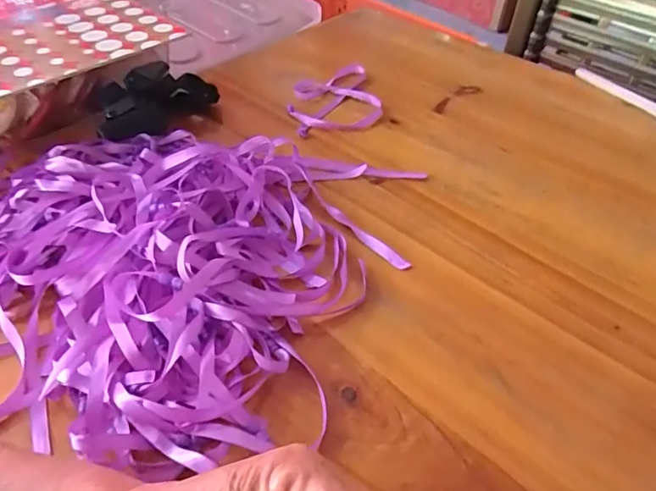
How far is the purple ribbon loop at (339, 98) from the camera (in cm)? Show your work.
Opposite edges: (298, 130), (382, 103)
True span ~ 10.7 cm
Apparent span = sqrt((382 - 298)**2 + (130 - 103)**2) = 88 px
Focal length ~ 520 px
Distance from the camera = focal length * true span / apparent span = 520 * 10.7 / 88 = 63.2 cm
